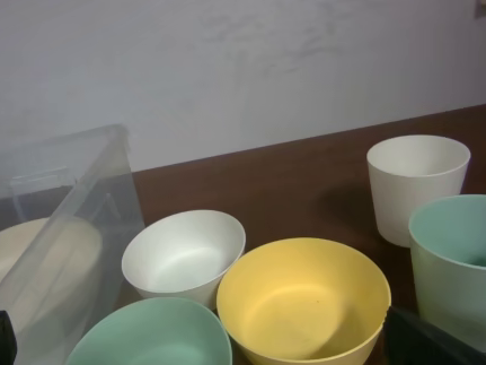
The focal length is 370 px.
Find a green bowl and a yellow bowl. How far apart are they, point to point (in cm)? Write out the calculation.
Green bowl: at (151, 356), depth ≈ 29.6 cm
Yellow bowl: at (303, 293), depth ≈ 31.6 cm
Gap across the image ≈ 13.8 cm
Depth gap = 31.6 − 29.6 = 2.0 cm
Total distance = √(gap across the image² + depth gap²) = √(13.8² + 2.0²) = 13.9 cm
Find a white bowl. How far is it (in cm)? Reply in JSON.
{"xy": [182, 254], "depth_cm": 40.2}
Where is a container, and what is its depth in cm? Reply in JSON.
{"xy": [482, 235], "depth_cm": 25.5}
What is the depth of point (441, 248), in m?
0.266
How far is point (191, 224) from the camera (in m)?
0.394
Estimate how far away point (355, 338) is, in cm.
26.7
